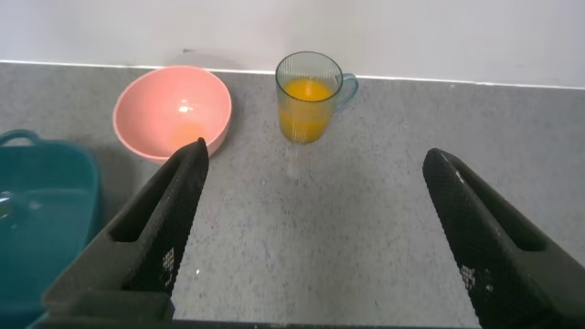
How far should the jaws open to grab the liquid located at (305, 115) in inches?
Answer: 2.7 in
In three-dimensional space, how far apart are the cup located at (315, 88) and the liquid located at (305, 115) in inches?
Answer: 2.0 in
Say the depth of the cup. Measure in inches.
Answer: 15.9 in
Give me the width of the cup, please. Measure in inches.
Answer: 3.6 in
